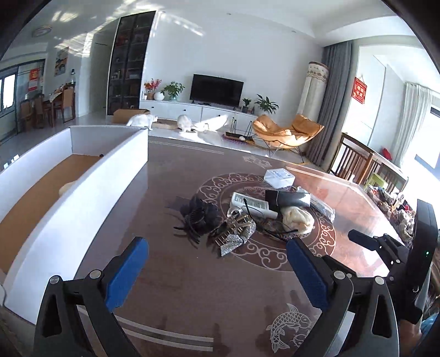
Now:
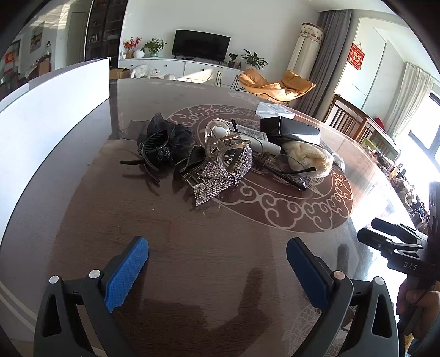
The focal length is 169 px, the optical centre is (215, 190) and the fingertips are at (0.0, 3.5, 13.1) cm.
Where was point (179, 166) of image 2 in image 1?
[211, 233]
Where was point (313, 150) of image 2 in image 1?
[297, 216]
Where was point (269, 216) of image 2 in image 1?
[264, 262]
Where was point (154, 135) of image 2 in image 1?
[194, 210]
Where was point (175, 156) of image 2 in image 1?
[209, 226]
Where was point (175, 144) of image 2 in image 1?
[208, 217]
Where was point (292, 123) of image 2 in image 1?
[286, 194]
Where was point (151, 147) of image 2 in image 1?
[193, 219]
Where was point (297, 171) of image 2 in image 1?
[286, 231]
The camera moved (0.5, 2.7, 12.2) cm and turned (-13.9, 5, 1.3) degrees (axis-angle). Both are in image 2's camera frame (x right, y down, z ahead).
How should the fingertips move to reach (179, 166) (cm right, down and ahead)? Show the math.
In image 1: (211, 233)
Lens distortion: too large to triangulate
Depth: about 16.3 cm
Right of the camera = (x - centre x) * depth / focal length = (179 - 215) * 16.3 / 169 = -3.5 cm
Down from the camera = (y - centre y) * depth / focal length = (166 - 190) * 16.3 / 169 = -2.3 cm
Offset = (right, down, depth) - fingertips = (-3.5, -2.3, 16.3) - (0.0, 3.5, 13.1) = (-3.5, -5.8, 3.2) cm
If I closed now, would that point be between the fingertips? no
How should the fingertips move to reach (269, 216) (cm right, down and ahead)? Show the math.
In image 1: (264, 262)
Lens distortion: too large to triangulate
Depth: about 16.4 cm
Right of the camera: about 5.5 cm
Down from the camera: about 2.7 cm
Offset = (right, down, depth) - fingertips = (5.5, 2.7, 16.4) - (0.0, 3.5, 13.1) = (5.5, -0.8, 3.3) cm
If I closed now, would that point be between the fingertips? no
